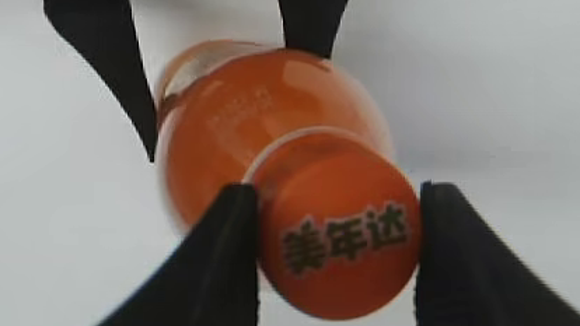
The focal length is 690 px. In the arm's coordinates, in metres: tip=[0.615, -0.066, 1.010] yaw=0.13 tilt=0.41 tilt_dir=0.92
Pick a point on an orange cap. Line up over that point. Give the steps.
Orange cap: at (341, 238)
Going straight down, the gripper lands at: (341, 241)
Error right in the picture ≈ -0.003 m
Error up in the picture ≈ 0.003 m
Picture right, in the arm's axes = (cos(yaw), sin(yaw)) = (cos(0.13), sin(0.13)) = (0.992, 0.130)
Picture up, in the arm's axes = (-sin(yaw), cos(yaw)) = (-0.130, 0.992)
Move = error right × picture right + error up × picture up = -0.003 × (0.992, 0.130) + 0.003 × (-0.130, 0.992) = (-0.003, 0.003) m
Target = tip + move = (0.615, -0.066) + (-0.003, 0.003) = (0.612, -0.063) m
Distance to move = √((-0.003)² + 0.003²) = 0.004 m
Lined up already (within 0.02 m)? 0.004 < 0.02, so yes
